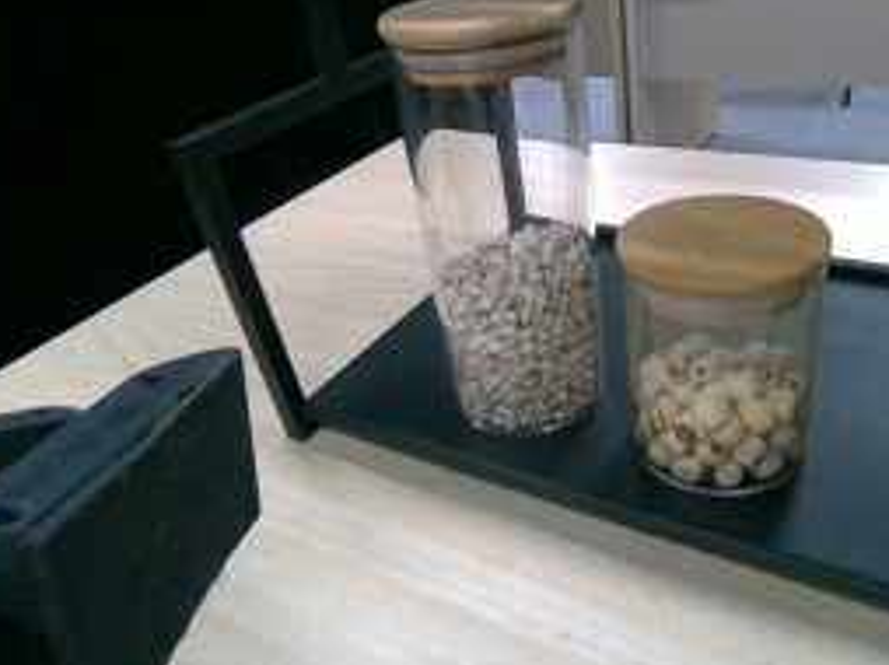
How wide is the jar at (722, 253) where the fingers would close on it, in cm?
Around 6.1 centimeters
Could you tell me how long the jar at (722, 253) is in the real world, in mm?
Around 104 millimeters
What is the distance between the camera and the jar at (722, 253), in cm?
Around 23.3 centimeters
